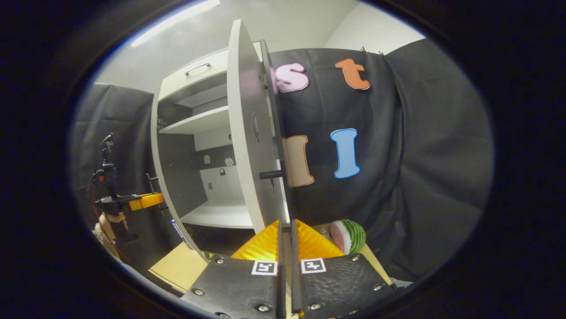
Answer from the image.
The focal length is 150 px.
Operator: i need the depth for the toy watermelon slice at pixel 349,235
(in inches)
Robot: 21.9 in
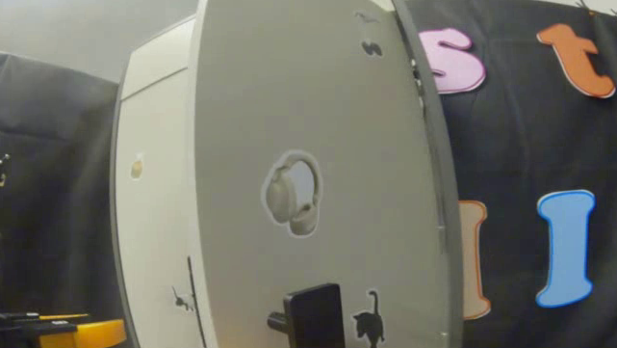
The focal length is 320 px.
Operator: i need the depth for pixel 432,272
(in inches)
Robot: 10.8 in
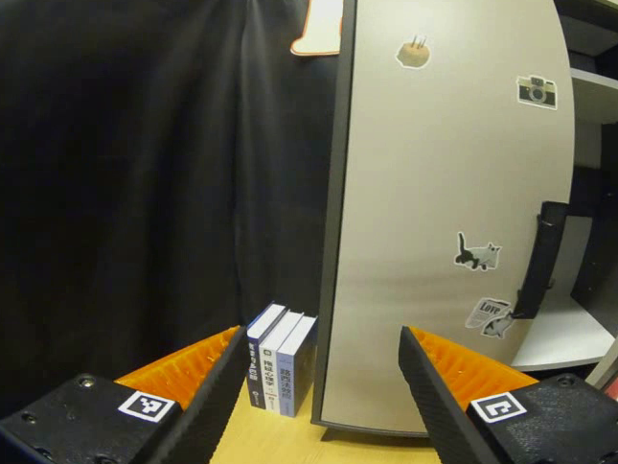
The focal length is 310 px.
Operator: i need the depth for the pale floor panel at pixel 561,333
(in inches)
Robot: 14.9 in
